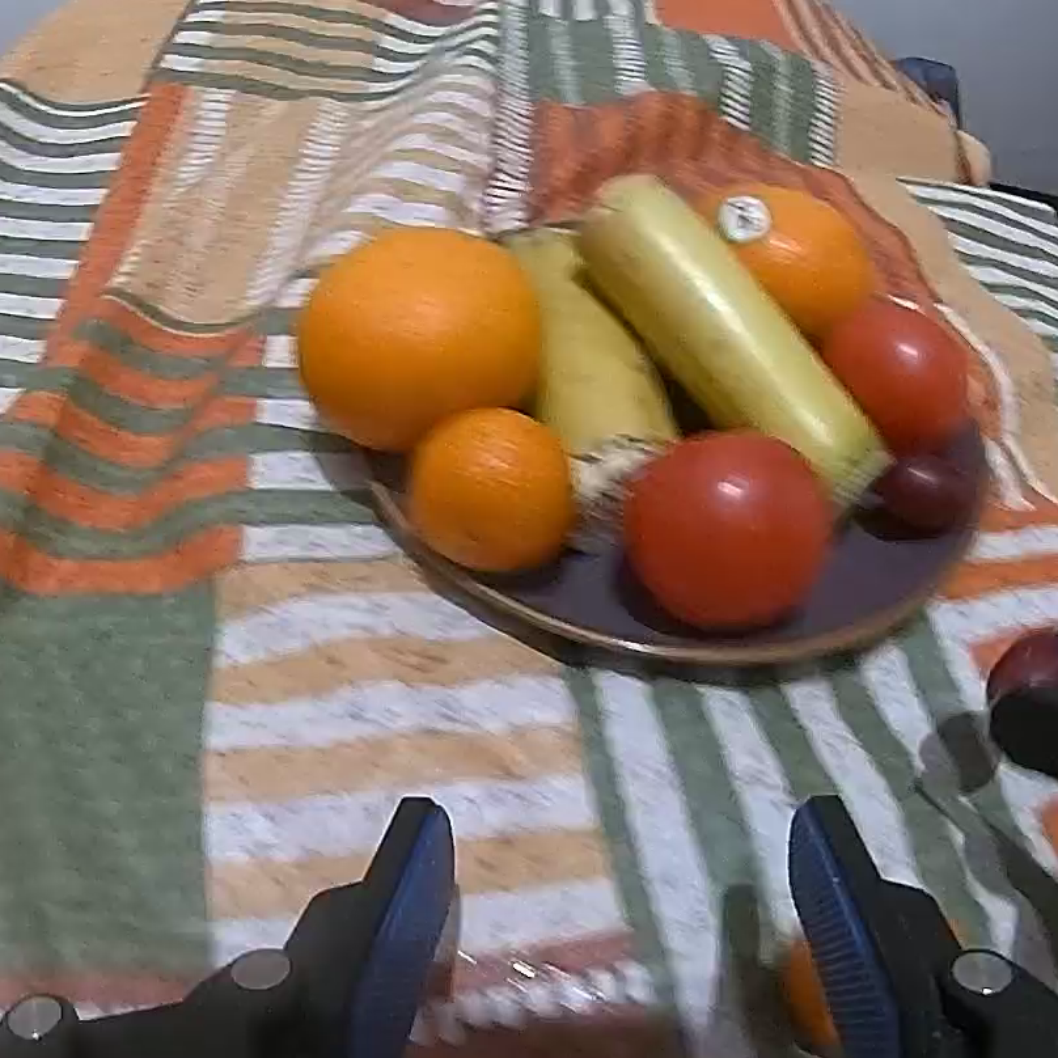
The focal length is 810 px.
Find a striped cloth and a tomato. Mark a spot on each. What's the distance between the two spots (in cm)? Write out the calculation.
Striped cloth: pixel (22, 650), depth ≈ 15.7 cm
Tomato: pixel (728, 520), depth ≈ 16.6 cm
Offset across the image ≈ 17.2 cm
Depth offset = 16.6 - 15.7 = 0.9 cm
Distance = √(offset across the image² + depth offset²) = √(17.2² + 0.9²) = 17.2 cm
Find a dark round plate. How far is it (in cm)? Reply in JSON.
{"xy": [874, 585], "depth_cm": 20.0}
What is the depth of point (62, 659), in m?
0.16
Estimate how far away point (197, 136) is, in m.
0.30
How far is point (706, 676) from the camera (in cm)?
19.2
